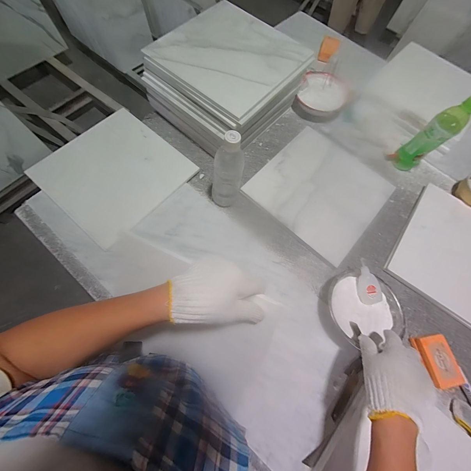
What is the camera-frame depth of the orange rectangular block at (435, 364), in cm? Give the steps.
Edge pixels: (425, 336), (455, 387)
True span parallel to the image plane ≈ 12.6 cm
Span in the image = √((455 − 425)² + (387 − 336)²) = 59 px
Focal length ≈ 220 px
Depth = focal length × true span / span in the image = 220 × 12.6 / 59 = 47.0 cm
